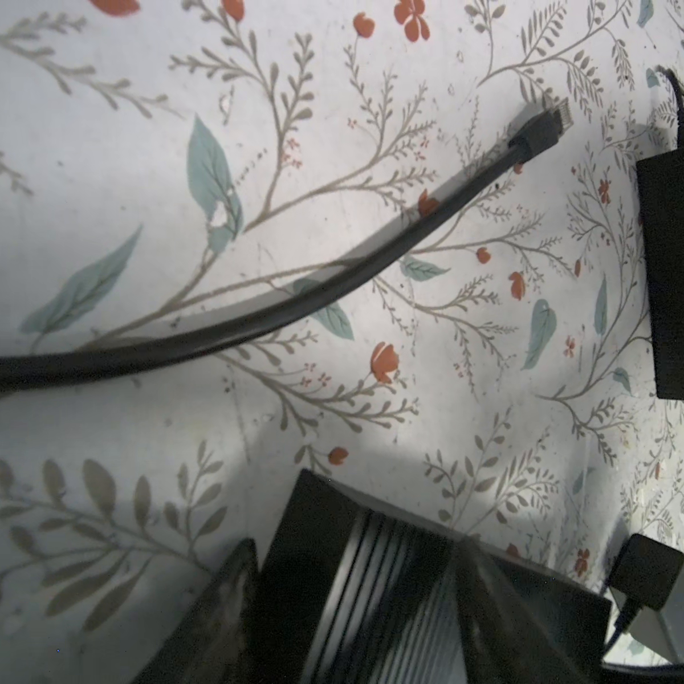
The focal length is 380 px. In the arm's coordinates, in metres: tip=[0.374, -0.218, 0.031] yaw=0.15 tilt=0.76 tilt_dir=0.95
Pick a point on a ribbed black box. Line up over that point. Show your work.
Ribbed black box: at (682, 176)
Going straight down, the gripper lands at: (318, 537)
Offset right in the image ≈ 0.218 m
Offset up in the image ≈ 0.145 m
Image right, in the arm's axes = (cos(yaw), sin(yaw)) = (cos(0.15), sin(0.15)) = (0.989, 0.149)
Image up, in the arm's axes = (-sin(yaw), cos(yaw)) = (-0.149, 0.989)
Move = offset right × image right + offset up × image up = 0.218 × (0.989, 0.149) + 0.145 × (-0.149, 0.989) = (0.194, 0.176) m
Goal = tip + move = (0.374, -0.218) + (0.194, 0.176) = (0.568, -0.042) m
Length of the move = √(0.194² + 0.176²) = 0.262 m
Lined up already (within 0.02 m)? 0.262 ≥ 0.02, so no
